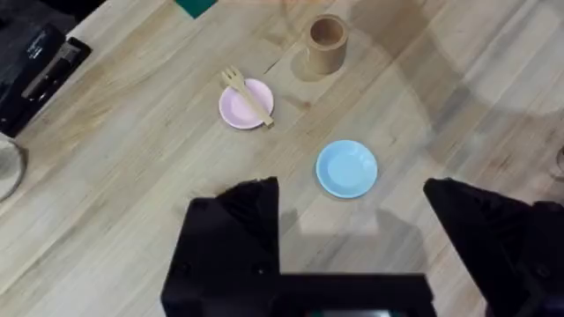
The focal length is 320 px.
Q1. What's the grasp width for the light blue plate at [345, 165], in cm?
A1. approximately 7.8 cm

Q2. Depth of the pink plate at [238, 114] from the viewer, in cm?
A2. approximately 46.6 cm

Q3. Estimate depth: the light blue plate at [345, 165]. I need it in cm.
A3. approximately 42.9 cm

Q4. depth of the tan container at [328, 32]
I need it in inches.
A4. approximately 17.9 in

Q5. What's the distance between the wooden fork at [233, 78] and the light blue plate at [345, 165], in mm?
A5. approximately 203 mm

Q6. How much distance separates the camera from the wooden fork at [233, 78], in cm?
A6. approximately 46.6 cm

